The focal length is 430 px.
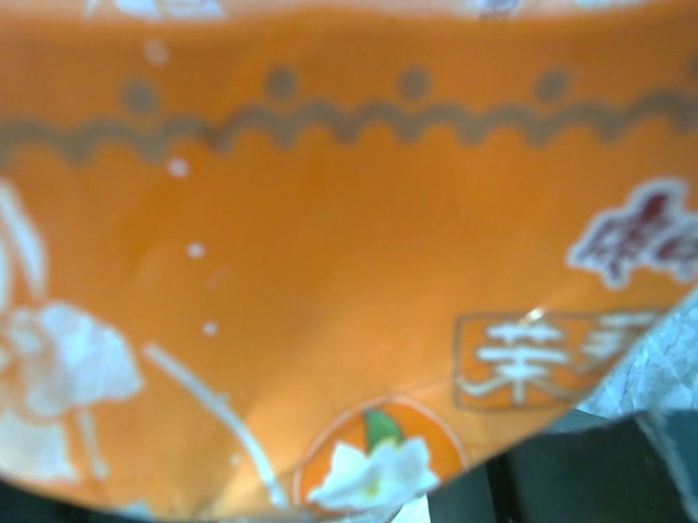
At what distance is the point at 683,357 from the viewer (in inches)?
9.54

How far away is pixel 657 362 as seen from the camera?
24.8 cm
